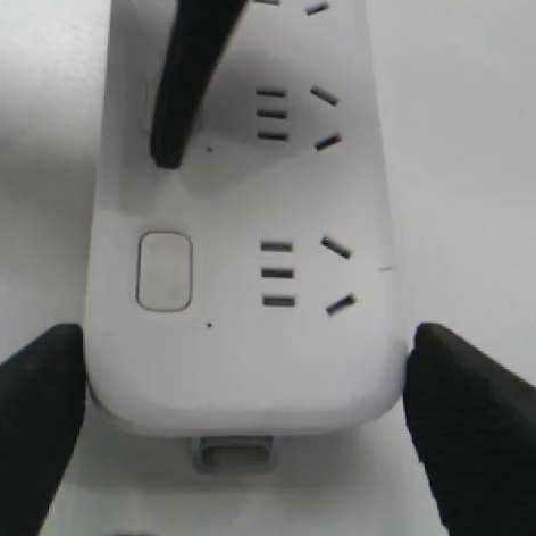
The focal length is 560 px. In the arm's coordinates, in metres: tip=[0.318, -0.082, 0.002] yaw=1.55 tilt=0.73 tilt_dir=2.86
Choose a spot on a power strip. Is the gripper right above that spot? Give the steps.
Power strip: at (236, 354)
Going straight down, the gripper lands at: (252, 387)
Error right in the image ≈ -0.005 m
Error up in the image ≈ 0.006 m
Image right, in the arm's axes = (cos(yaw), sin(yaw)) = (cos(1.55), sin(1.55)) = (0.021, 1.000)
Image up, in the arm's axes = (-sin(yaw), cos(yaw)) = (-1.000, 0.021)
Move = error right × image right + error up × image up = -0.005 × (0.021, 1.000) + 0.006 × (-1.000, 0.021) = (-0.006, -0.005) m
Target = tip + move = (0.318, -0.082) + (-0.006, -0.005) = (0.312, -0.087) m
Distance to move = √((-0.006)² + (-0.005)²) = 0.008 m
Lined up (within 0.02 m)? 0.008 < 0.02, so yes
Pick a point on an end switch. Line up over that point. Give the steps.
End switch: at (164, 271)
Going straight down, the gripper lands at: (252, 387)
Error right in the image ≈ -0.020 m
Error up in the image ≈ 0.022 m
Image right, in the arm's axes = (cos(yaw), sin(yaw)) = (cos(1.55), sin(1.55)) = (0.021, 1.000)
Image up, in the arm's axes = (-sin(yaw), cos(yaw)) = (-1.000, 0.021)
Move = error right × image right + error up × image up = -0.020 × (0.021, 1.000) + 0.022 × (-1.000, 0.021) = (-0.022, -0.020) m
Target = tip + move = (0.318, -0.082) + (-0.022, -0.020) = (0.296, -0.102) m
Distance to move = √((-0.022)² + (-0.020)²) = 0.030 m
Already lined up (within 0.02 m)? 0.030 ≥ 0.02, so no
